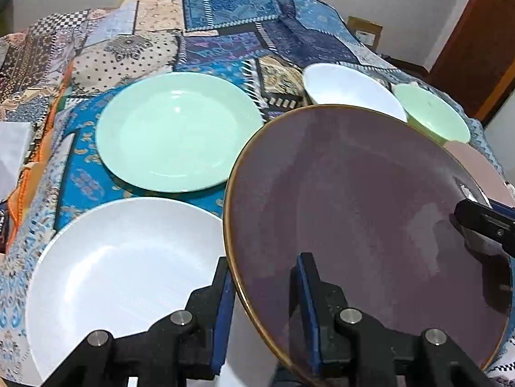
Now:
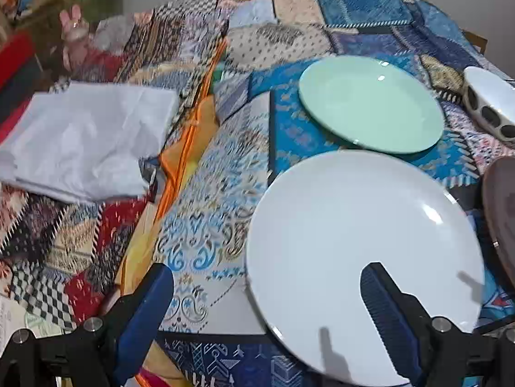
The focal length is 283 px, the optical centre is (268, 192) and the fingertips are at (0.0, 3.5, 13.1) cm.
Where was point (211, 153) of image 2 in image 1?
[33, 202]
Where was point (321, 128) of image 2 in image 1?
[109, 173]
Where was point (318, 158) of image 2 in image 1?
[90, 214]
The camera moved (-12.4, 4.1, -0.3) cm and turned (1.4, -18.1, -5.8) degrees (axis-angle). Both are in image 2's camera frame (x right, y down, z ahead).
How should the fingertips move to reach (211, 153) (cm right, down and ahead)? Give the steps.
Same point in image 1: (33, 202)
Lens distortion: too large to triangulate
Estimated depth ~ 33.5 cm
Right of the camera ~ -6.9 cm
Down from the camera ~ -4.7 cm
From the fingertips = (right, down, depth) - fingertips = (-6.9, -4.7, 33.5) - (0.0, 3.5, 13.1) = (-6.9, -8.2, 20.4) cm
Would closing now pinch that exact spot? no
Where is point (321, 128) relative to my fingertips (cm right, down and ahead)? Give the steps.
Same point in image 1: (109, 173)
Lens distortion: too large to triangulate
Estimated depth ~ 28.9 cm
Right of the camera ~ 5.6 cm
Down from the camera ~ -6.7 cm
From the fingertips = (right, down, depth) - fingertips = (5.6, -6.7, 28.9) - (0.0, 3.5, 13.1) = (5.6, -10.2, 15.8) cm
Would closing now pinch that exact spot? no
